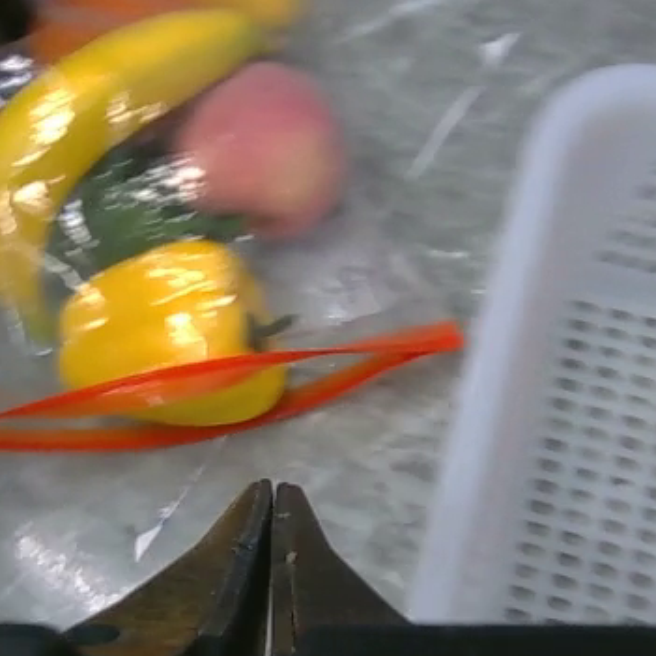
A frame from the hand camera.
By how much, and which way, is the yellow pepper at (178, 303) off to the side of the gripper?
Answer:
1.7 in to the left
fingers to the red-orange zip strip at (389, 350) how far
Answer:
7.6 in
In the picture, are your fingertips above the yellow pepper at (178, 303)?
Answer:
no
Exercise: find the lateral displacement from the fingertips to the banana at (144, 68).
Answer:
2.2 in to the left
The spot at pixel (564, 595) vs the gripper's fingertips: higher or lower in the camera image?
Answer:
lower
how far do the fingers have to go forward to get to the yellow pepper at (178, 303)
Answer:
5.2 in
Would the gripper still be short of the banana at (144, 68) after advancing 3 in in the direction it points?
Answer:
yes
